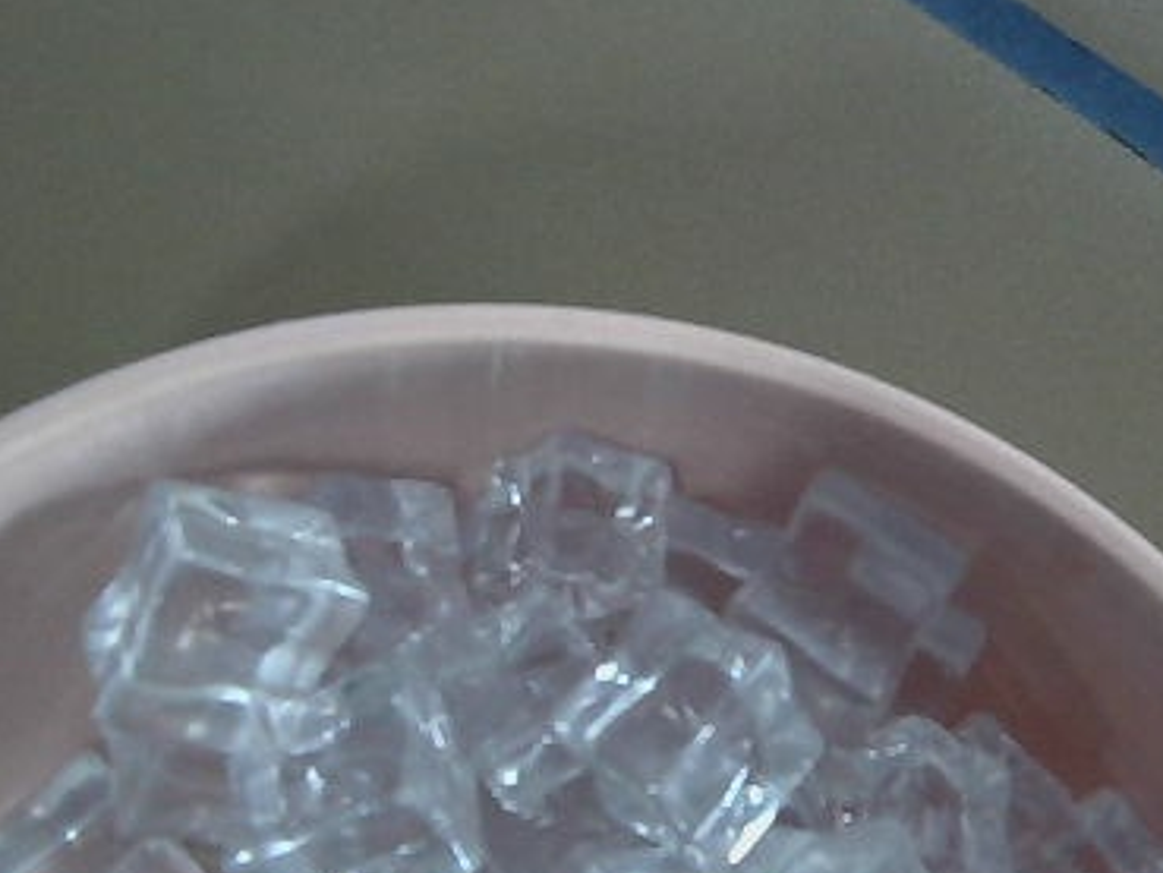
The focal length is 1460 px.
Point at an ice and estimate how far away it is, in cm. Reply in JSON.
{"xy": [691, 735], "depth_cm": 17.2}
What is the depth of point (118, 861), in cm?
19.3
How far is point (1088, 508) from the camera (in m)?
0.143
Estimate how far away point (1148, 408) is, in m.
0.243
